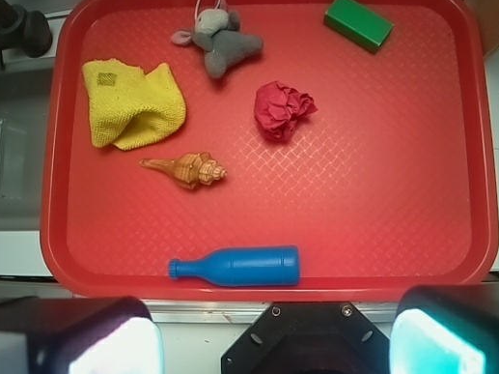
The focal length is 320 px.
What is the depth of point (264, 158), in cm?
29.7
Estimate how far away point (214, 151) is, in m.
0.300
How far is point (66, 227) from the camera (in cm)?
29.8
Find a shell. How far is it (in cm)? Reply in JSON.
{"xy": [192, 170], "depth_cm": 27.2}
